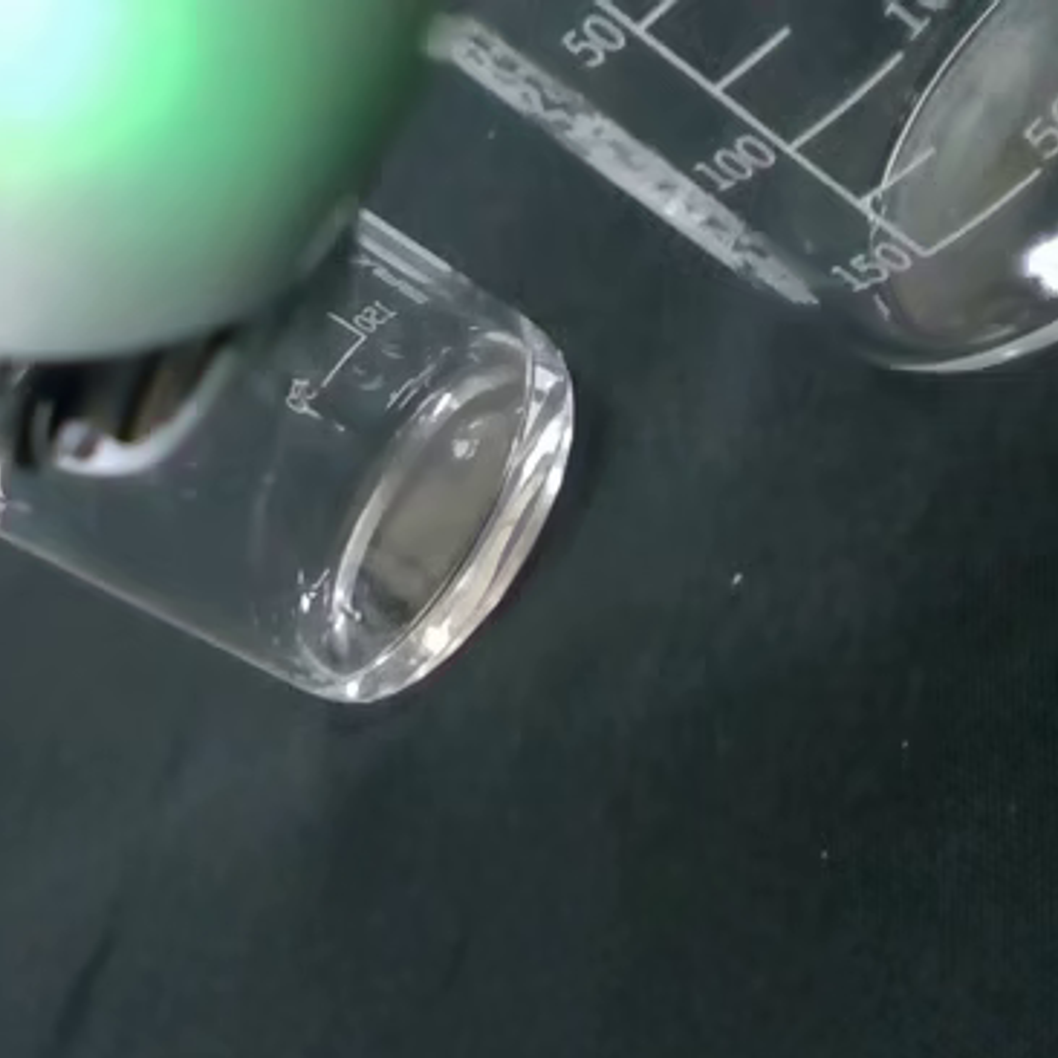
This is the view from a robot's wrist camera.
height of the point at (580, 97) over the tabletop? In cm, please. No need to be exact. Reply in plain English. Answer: Its height is 5 cm.
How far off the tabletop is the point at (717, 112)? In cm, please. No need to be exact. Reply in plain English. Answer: It's 4 cm up.
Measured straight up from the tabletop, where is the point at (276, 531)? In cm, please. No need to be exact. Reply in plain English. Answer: Its height is 2 cm.
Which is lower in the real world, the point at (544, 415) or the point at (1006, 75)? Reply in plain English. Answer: The point at (544, 415) is lower.
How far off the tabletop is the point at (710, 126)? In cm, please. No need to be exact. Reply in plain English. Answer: Its height is 4 cm.
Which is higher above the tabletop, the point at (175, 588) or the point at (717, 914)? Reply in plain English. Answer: It's the point at (175, 588).
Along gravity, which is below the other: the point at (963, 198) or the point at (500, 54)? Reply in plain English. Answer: The point at (963, 198) is lower.
